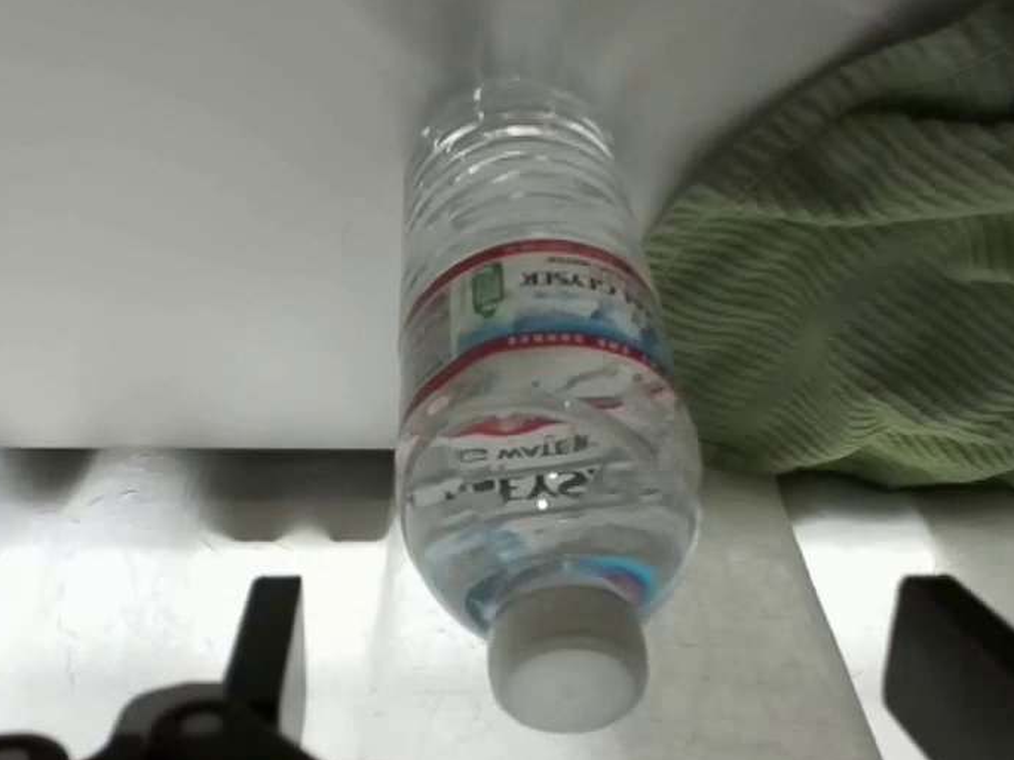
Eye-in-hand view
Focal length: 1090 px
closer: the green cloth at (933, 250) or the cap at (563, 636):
the cap
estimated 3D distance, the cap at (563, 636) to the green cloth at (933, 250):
213 mm
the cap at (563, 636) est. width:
27 mm
